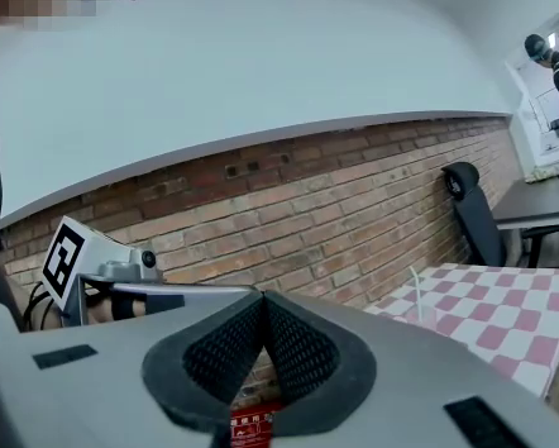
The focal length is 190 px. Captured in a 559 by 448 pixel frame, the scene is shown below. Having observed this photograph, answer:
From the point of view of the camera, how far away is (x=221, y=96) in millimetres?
461

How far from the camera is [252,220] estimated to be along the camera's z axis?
62.3cm

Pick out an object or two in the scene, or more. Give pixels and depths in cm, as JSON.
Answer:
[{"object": "cup", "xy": [424, 313], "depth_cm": 43.3}]

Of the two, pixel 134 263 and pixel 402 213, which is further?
pixel 402 213

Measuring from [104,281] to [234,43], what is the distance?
2.415 ft

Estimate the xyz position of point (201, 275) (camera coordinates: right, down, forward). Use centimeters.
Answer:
(-24.5, 16.8, 58.1)

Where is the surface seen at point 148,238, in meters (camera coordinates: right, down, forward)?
(-0.423, 0.057, 0.547)

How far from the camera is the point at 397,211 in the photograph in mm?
756

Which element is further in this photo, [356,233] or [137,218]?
[356,233]

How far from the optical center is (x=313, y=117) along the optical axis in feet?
1.735

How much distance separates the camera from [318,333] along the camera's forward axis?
0.071m

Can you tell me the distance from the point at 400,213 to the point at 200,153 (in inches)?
31.93

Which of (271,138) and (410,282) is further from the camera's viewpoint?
(410,282)

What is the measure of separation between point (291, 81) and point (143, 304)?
664 mm

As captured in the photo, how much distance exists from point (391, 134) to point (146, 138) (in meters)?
0.984

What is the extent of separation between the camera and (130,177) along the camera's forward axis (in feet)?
1.750

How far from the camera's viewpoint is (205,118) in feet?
1.485

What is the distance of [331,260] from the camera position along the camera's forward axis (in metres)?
0.678
